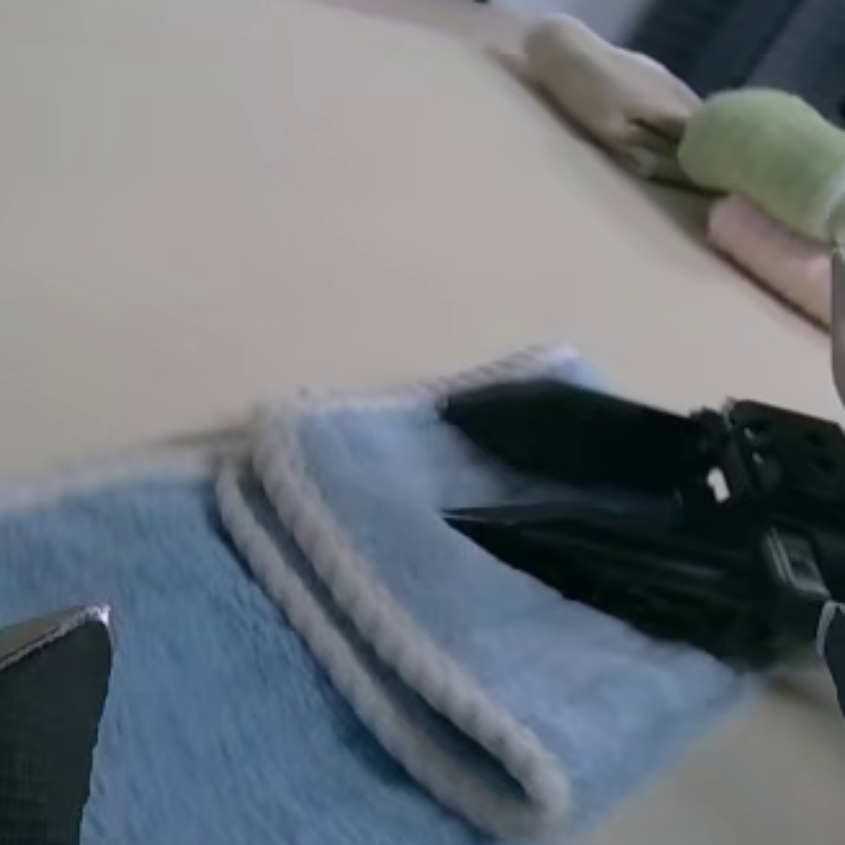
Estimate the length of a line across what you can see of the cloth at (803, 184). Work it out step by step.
Real size ≈ 6.4 cm
Edges: (785, 222), (832, 124)
Size in pixels = √((832 - 785)² + (222 - 124)²) = 109 px
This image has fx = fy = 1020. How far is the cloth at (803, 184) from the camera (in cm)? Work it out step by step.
Depth = focal length × real size / size in pixels = 1020 × 6.4 / 109 = 59.9 cm
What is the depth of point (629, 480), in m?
0.283
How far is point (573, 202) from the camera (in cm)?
53.3
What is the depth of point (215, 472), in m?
0.217
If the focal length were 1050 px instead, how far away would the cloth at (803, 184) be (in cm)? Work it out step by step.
Depth = focal length × real size / size in pixels = 1050 × 6.4 / 109 = 61.7 cm
